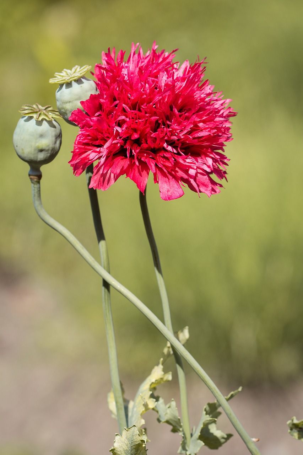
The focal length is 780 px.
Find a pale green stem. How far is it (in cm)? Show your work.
Location: (108, 306)
Opposite edges: (89, 166), (120, 433)
Size in the image = √((120 − 89)² + (433 − 166)²) = 269 px
True size ≈ 16.8 cm
Depth = focal length × true size / size in the image = 780 × 16.8 / 269 = 48.7 cm
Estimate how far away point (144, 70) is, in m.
0.47
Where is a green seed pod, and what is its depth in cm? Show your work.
Location: (37, 136)
Opposite edges: (34, 174), (39, 105)
Size in the image = √((39 − 34)² + (174 − 105)²) = 69 px
True size ≈ 4.1 cm
Depth = focal length × true size / size in the image = 780 × 4.1 / 69 = 46.3 cm
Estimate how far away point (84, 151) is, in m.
0.45
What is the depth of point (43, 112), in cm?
46.2
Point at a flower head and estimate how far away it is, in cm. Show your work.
Location: (152, 124)
Opposite edges: (83, 101), (228, 160)
Size in the image = √((228 − 83)² + (160 − 101)²) = 157 px
True size ≈ 9.1 cm
Depth = focal length × true size / size in the image = 780 × 9.1 / 157 = 45.2 cm
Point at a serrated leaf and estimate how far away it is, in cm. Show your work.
Location: (146, 396)
Opposite edges: (130, 425), (161, 359)
Size in the image = √((161 − 130)² + (425 − 359)²) = 73 px
True size ≈ 5.0 cm
Depth = focal length × true size / size in the image = 780 × 5.0 / 73 = 53.4 cm
